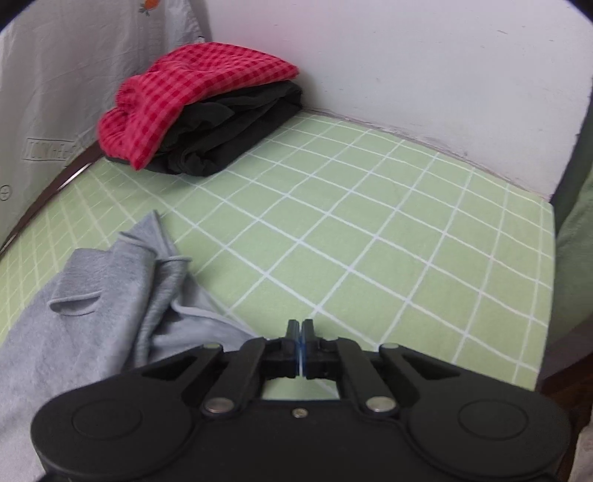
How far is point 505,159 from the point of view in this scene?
0.241m

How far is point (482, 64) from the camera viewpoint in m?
0.186

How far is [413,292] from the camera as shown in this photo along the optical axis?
180 mm

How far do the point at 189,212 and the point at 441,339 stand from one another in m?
0.246

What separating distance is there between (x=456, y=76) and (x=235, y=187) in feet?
0.894

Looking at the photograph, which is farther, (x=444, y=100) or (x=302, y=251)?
(x=444, y=100)

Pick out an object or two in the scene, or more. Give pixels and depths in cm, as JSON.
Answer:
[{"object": "folded red checked garment", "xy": [189, 96], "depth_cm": 22.2}, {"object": "white wall", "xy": [426, 74], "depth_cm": 23.9}]

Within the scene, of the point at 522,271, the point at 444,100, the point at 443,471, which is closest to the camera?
the point at 443,471

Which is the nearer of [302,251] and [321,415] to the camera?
[321,415]

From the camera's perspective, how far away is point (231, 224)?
0.239 m

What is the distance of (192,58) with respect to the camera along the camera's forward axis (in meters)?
0.289

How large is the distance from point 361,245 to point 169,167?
24.1 cm

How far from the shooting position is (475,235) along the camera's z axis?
205 millimetres

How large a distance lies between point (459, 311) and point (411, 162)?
18.2 cm

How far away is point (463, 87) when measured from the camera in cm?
22.0

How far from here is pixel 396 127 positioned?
32.0 cm

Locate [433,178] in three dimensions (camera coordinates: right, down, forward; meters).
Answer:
(0.135, -0.083, 0.257)

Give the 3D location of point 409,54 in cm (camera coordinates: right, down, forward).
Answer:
(12.0, -23.0, 23.3)
